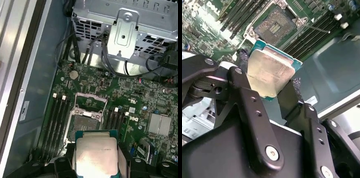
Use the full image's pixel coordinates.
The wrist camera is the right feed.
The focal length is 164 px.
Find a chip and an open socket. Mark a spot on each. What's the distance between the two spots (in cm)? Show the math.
Chip: pixel (268, 73), depth ≈ 14.5 cm
Open socket: pixel (277, 23), depth ≈ 28.7 cm
Gap across the image ≈ 10.3 cm
Depth gap = 28.7 − 14.5 = 14.2 cm
Total distance = √(gap across the image² + depth gap²) = √(10.3² + 14.2²) = 17.5 cm
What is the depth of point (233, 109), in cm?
8.9
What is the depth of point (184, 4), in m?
0.28
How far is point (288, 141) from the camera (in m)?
0.08
